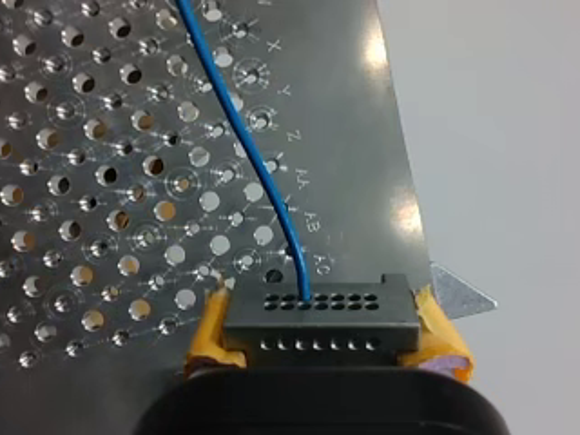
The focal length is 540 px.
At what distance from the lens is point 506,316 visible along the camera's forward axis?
10.86 inches

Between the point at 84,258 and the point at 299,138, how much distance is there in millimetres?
108

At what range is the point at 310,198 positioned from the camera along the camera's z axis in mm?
247

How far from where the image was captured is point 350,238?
0.248 metres

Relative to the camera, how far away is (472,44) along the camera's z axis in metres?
0.272

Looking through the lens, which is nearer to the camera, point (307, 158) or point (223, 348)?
point (223, 348)

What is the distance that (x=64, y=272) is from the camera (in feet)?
0.788

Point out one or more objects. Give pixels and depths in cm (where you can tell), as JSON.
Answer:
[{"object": "blue cable", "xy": [254, 151]}, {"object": "black connector", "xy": [321, 318], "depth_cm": 12.1}]

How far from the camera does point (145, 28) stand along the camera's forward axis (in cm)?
24.1

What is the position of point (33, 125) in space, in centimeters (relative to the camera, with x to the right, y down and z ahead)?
(-10.9, -3.9, 23.9)

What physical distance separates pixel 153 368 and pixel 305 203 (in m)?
0.100

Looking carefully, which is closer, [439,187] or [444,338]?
[444,338]

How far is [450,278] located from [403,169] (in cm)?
6.3

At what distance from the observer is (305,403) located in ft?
0.275

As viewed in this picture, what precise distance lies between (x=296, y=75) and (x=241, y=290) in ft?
0.459

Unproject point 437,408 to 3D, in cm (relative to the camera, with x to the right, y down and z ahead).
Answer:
(2.2, 2.9, 8.1)

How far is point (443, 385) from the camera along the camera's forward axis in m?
0.086

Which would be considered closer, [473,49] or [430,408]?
[430,408]
